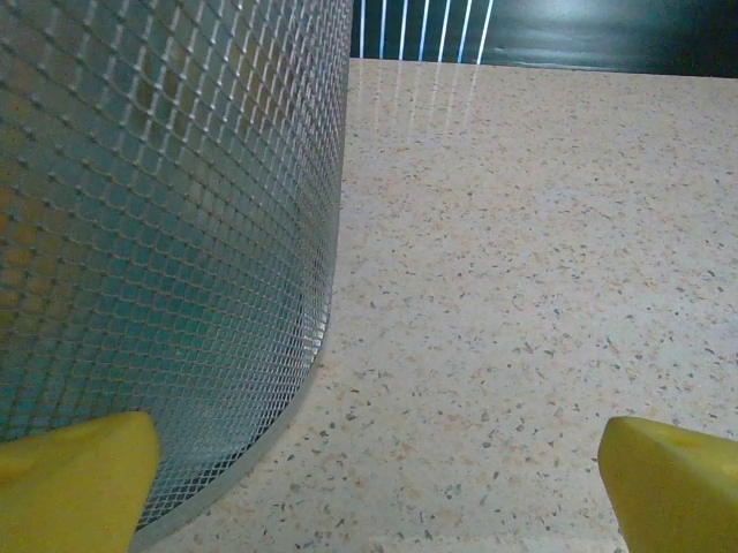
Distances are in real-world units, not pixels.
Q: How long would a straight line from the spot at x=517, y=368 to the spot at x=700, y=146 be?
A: approx. 272mm
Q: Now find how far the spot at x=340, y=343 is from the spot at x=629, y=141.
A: approx. 284mm
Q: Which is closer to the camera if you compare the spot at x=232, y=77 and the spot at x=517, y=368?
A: the spot at x=232, y=77
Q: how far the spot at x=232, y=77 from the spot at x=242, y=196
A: approx. 28mm
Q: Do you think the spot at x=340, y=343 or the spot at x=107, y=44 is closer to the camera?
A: the spot at x=107, y=44
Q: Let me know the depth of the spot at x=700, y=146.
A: approx. 337mm
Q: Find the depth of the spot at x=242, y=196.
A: approx. 106mm
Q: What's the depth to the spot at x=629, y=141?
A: approx. 337mm
